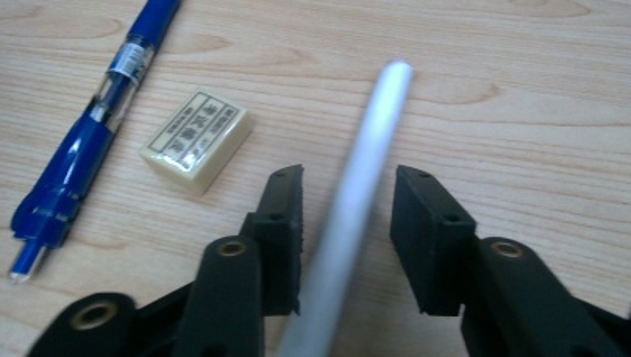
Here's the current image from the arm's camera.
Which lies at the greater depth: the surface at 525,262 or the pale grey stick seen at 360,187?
pale grey stick seen at 360,187
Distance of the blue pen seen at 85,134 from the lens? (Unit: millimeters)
114
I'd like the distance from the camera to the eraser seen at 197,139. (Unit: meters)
0.11
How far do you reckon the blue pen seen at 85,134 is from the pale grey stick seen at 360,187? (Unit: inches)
4
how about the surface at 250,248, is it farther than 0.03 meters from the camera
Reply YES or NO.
YES
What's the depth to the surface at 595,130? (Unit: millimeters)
131
